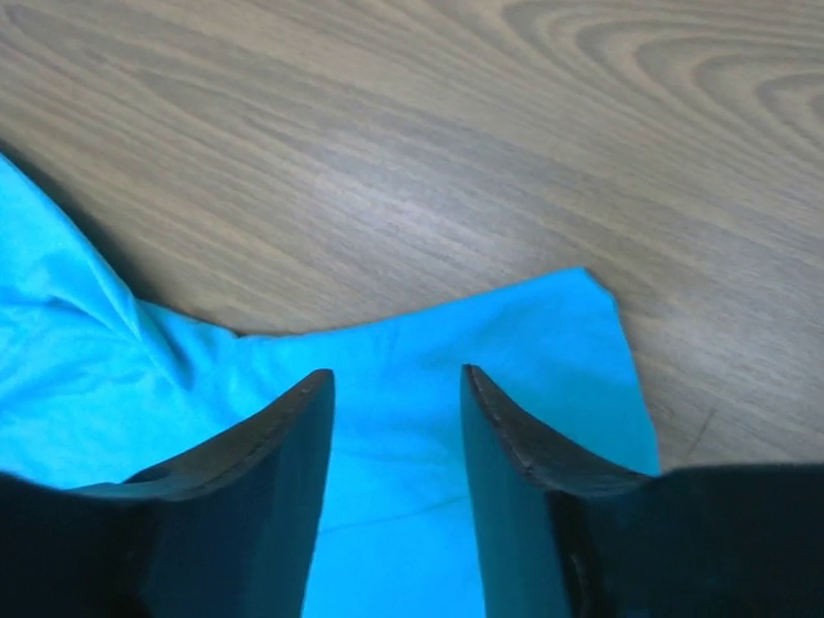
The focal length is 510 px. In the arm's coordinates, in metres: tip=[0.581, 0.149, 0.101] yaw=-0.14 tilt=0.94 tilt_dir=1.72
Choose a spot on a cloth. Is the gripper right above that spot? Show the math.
Cloth: pixel (116, 383)
Spot straight below the gripper: (453, 362)
Offset right in the picture ≈ -0.189 m
Offset up in the picture ≈ -0.014 m
Picture right, in the arm's axes = (cos(yaw), sin(yaw)) = (cos(-0.14), sin(-0.14)) = (0.990, -0.140)
Picture up, in the arm's axes = (-sin(yaw), cos(yaw)) = (0.140, 0.990)
Move = offset right * picture right + offset up * picture up = -0.189 * (0.990, -0.140) + (-0.014) * (0.140, 0.990) = (-0.189, 0.013) m
Goal = tip + move = (0.581, 0.149) + (-0.189, 0.013) = (0.392, 0.162) m
Length of the move = sqrt((-0.189)^2 + 0.013^2) = 0.189 m
Lined up (within 0.02 m)? 0.189 >= 0.02, so no
